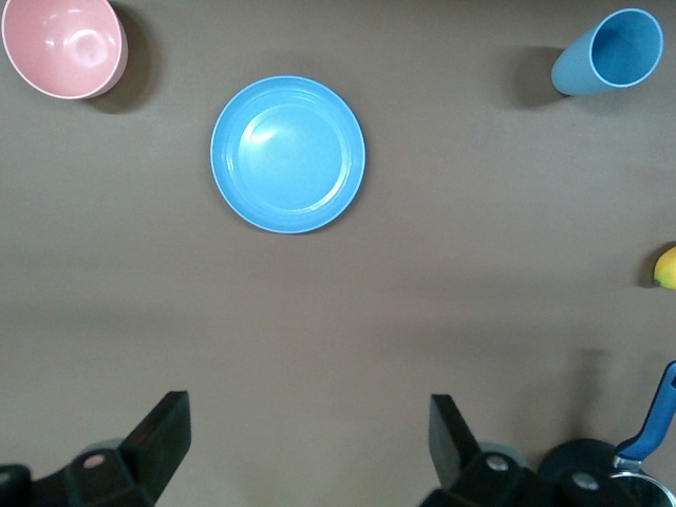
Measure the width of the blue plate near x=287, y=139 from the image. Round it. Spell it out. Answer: Twenty centimetres
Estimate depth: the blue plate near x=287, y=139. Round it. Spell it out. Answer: Fifty-four centimetres
